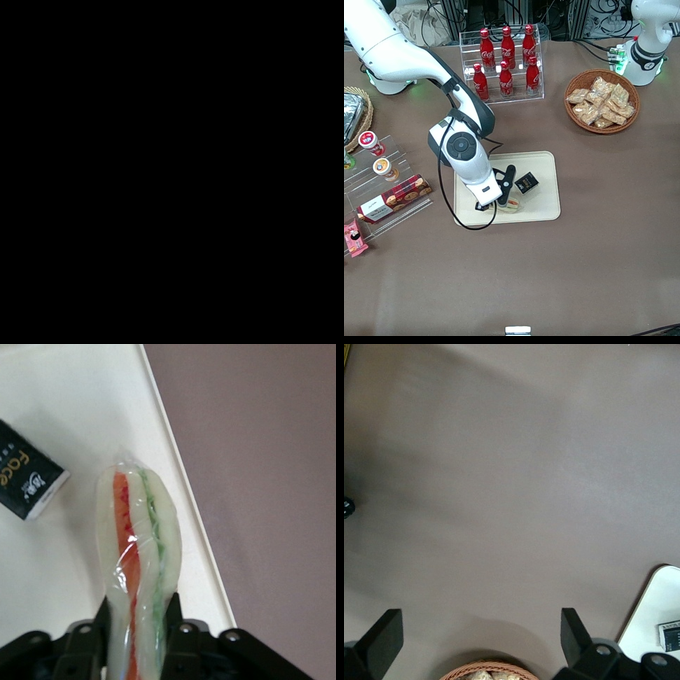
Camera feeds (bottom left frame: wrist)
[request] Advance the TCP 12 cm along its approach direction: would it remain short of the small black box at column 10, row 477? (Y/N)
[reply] N
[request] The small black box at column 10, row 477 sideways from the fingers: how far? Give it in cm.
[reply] Probably 11.2 cm left.
